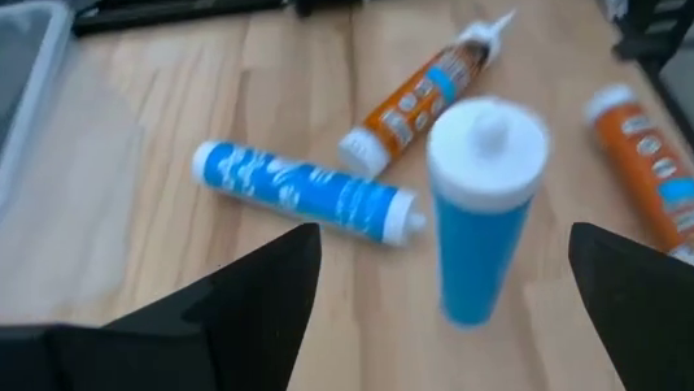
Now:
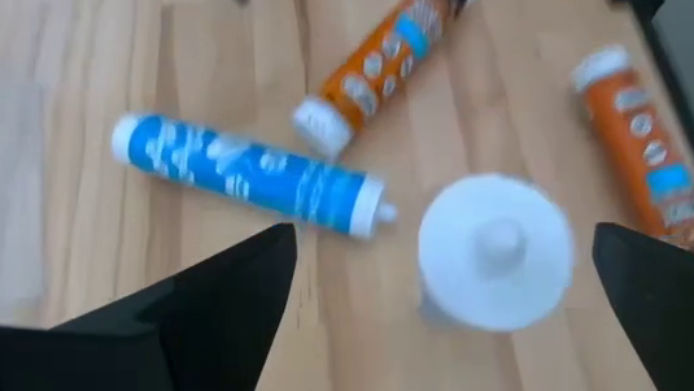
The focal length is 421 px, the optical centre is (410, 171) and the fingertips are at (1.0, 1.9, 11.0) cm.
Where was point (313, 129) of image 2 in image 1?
[355, 151]
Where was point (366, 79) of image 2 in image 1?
[401, 112]
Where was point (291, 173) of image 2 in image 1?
[334, 185]
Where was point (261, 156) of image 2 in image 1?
[311, 172]
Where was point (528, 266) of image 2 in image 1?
[511, 145]
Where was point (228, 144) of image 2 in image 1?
[286, 162]
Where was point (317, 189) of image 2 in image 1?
[355, 198]
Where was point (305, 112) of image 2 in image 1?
[350, 139]
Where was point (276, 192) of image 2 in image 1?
[321, 202]
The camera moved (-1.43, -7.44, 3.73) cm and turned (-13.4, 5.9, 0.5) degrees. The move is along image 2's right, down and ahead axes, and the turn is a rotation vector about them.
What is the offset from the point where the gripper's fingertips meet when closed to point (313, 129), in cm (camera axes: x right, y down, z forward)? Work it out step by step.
In image 1: (355, 151)
Lens distortion: small
With the camera's turn undone = (355, 151) rotated by (13.4, -5.9, -0.5) degrees = (306, 49)
Shift in y = 49 - 129 = -80 px
Pixels from centre = 49 - 171 = -122 px
Depth = (focal length × move down - pixels from centre × move ahead) / shift = (421 × (-7.44) - (-122) × 3.73) / (-80) = (-3132.24 - (-455.06)) / (-80) = -2677.18 / (-80) = 33.5 cm
Right of the camera = (x - centre x) × depth / focal length = (313 - 410) × 33.5 / 421 = -7.7 cm
Down from the camera = (y - centre y) × depth / focal length = (129 - 171) × 33.5 / 421 = -3.3 cm
Offset = (right, down, depth) - fingertips = (-7.7, -3.3, 33.5) - (1.0, 1.9, 11.0) = (-8.7, -5.2, 22.5) cm
Between the fingers? no
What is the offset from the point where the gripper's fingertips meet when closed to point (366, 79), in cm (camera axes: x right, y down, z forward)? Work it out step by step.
In image 1: (401, 112)
Lens distortion: small
With the camera's turn undone = (401, 112) rotated by (13.4, -5.9, -0.5) degrees = (354, 5)
Shift in y = 5 - 79 = -74 px
Pixels from centre = 5 - 171 = -166 px
Depth = (focal length × move down - pixels from centre × move ahead) / shift = (421 × (-7.44) - (-166) × 3.73) / (-74) = (-3132.24 - (-619.18)) / (-74) = -2513.06 / (-74) = 34.0 cm
Right of the camera = (x - centre x) × depth / focal length = (366 - 410) × 34.0 / 421 = -3.6 cm
Down from the camera = (y - centre y) × depth / focal length = (79 - 171) × 34.0 / 421 = -7.4 cm
Offset = (right, down, depth) - fingertips = (-3.6, -7.4, 34.0) - (1.0, 1.9, 11.0) = (-4.6, -9.3, 23.0) cm
Between the fingers? no
